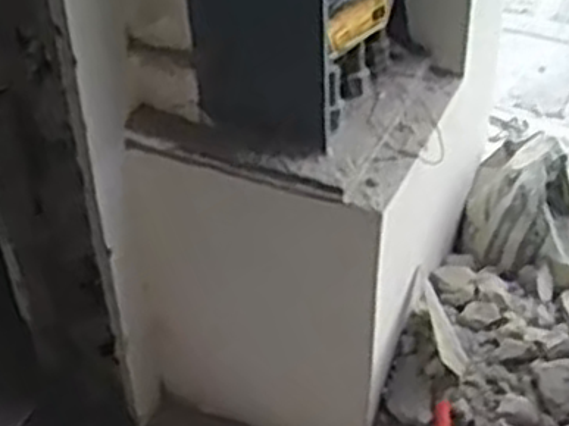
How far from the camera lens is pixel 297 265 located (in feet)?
5.081

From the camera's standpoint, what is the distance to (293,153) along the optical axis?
1428 mm

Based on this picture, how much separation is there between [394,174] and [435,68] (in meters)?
0.228

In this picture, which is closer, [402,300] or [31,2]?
[31,2]

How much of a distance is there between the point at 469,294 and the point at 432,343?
0.131m

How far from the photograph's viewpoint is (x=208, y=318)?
1.698 metres

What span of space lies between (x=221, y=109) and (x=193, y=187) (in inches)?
5.33

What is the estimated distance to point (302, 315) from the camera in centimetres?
161.0

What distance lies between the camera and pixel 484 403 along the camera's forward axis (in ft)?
5.422

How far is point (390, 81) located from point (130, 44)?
388mm

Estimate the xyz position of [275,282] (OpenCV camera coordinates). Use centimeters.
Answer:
(-1.3, 10.7, 159.1)

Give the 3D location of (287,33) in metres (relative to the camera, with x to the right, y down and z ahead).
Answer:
(0.005, -0.228, 1.320)

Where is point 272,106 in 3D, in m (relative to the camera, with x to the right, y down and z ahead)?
(-0.015, -0.143, 1.395)

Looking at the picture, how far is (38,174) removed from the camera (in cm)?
154.7

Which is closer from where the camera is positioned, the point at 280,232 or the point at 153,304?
the point at 280,232

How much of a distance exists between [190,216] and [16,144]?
268 mm

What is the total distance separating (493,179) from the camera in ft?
6.059

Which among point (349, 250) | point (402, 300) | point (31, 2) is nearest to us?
point (31, 2)

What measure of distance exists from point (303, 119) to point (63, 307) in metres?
0.582

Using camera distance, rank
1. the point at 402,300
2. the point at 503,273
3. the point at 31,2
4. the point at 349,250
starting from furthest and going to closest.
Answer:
1. the point at 503,273
2. the point at 402,300
3. the point at 349,250
4. the point at 31,2

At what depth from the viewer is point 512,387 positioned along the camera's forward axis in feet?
5.374

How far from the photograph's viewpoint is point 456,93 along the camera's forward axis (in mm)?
1575

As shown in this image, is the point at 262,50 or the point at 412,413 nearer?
the point at 262,50
